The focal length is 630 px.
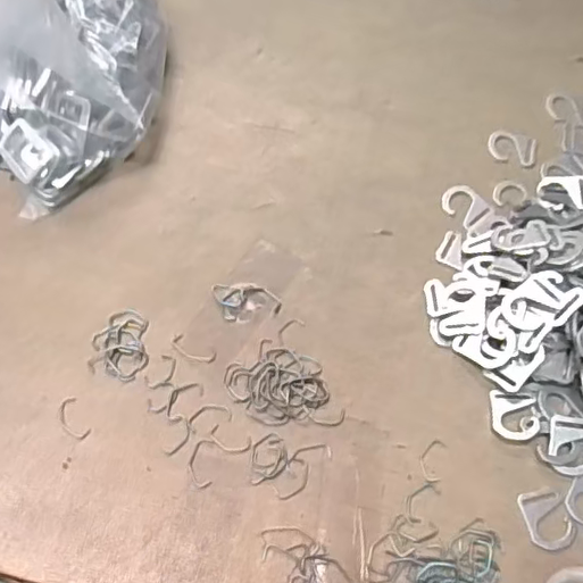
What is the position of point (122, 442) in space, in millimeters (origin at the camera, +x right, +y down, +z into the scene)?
(-129, 117, 461)

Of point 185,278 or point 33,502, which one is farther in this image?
point 185,278

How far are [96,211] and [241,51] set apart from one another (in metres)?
0.231

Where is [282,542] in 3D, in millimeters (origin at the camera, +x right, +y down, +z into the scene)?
(-7, 182, 430)

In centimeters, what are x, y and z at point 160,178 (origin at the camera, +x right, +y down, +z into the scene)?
(-12.0, -9.5, 59.2)

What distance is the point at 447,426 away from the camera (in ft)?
1.586

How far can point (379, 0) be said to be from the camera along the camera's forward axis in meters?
0.726

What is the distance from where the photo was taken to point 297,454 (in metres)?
0.464

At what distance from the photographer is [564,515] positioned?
1.494 feet

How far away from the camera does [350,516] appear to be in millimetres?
444

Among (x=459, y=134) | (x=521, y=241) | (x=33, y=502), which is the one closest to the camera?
(x=33, y=502)

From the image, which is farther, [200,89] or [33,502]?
[200,89]

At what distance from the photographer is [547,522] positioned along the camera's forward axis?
45.3cm

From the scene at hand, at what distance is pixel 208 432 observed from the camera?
0.470 m

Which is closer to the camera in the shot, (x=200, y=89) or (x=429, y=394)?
(x=429, y=394)

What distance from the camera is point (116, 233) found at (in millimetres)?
557

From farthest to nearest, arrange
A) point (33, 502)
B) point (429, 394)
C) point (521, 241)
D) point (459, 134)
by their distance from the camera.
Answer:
point (459, 134), point (521, 241), point (429, 394), point (33, 502)

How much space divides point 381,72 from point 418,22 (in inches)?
3.18

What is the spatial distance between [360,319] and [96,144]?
0.915 ft

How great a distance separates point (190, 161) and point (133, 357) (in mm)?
200

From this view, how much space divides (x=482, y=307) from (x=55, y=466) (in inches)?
13.92

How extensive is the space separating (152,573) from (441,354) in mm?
280

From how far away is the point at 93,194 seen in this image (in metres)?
0.578
